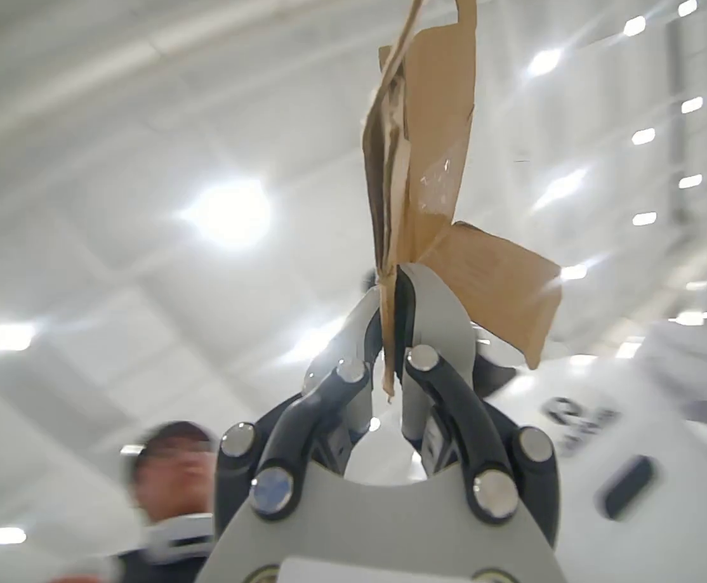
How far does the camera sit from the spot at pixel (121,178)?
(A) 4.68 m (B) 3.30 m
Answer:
(B)
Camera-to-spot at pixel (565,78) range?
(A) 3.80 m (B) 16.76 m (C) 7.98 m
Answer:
(A)
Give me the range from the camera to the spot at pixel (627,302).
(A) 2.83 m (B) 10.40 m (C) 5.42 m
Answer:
(C)
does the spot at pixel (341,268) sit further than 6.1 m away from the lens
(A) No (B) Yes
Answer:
(A)
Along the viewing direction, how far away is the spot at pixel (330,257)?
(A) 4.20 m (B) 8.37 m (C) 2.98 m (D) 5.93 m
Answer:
(A)
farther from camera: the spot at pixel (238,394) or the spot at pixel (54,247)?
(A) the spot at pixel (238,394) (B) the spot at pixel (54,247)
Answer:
(A)
